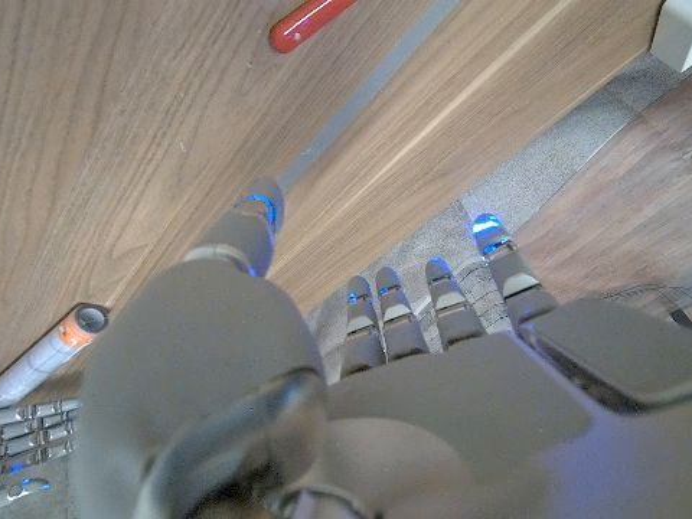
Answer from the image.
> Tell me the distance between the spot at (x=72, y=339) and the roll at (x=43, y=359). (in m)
0.052 metres.
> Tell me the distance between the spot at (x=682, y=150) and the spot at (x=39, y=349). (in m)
0.799 metres.
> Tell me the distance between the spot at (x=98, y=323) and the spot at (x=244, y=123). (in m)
0.301 metres.
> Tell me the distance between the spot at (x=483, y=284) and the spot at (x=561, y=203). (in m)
0.147 metres.
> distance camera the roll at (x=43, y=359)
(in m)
0.360 metres.
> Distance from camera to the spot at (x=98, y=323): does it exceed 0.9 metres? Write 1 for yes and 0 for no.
0
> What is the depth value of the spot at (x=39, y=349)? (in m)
0.358 metres.
